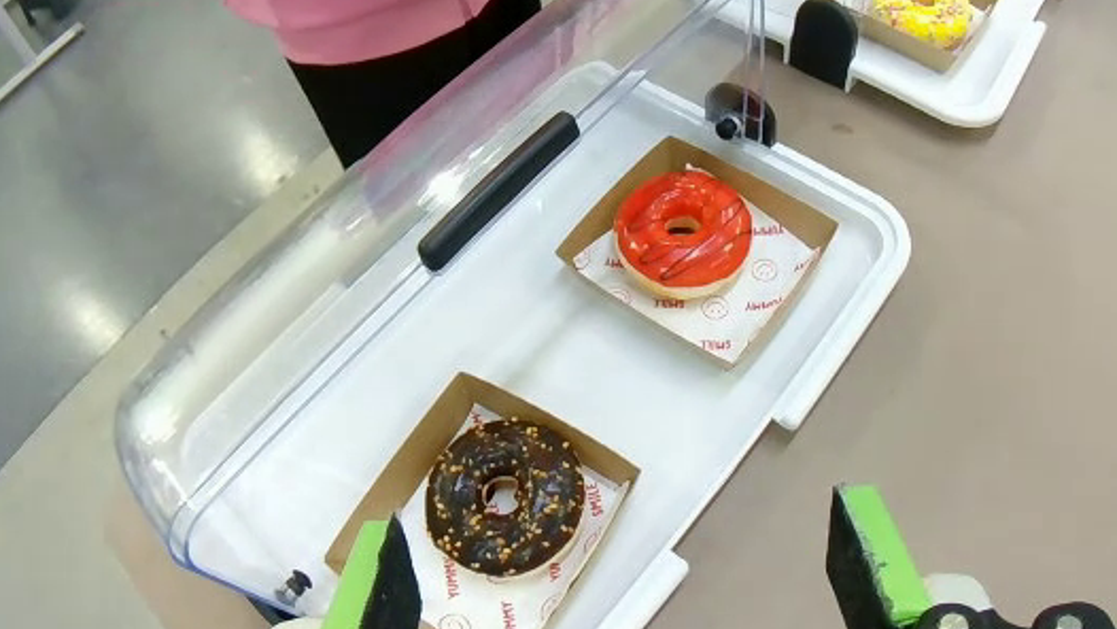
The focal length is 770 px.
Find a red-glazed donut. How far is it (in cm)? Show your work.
Pixel: (682, 226)
Endpoints: (616, 234), (750, 234)
Apparent span = 750 − 616 = 134 px
Physical span ≈ 8.8 cm
Distance from the camera = focal length × physical span ÷ apparent span = 770 × 8.8 ÷ 134 = 50.6 cm
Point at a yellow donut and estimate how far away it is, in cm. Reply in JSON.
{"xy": [920, 3], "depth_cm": 61.2}
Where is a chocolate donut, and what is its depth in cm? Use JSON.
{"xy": [508, 545], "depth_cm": 39.8}
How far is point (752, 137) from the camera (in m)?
0.530
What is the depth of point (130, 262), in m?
1.792
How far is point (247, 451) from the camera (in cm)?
28.3
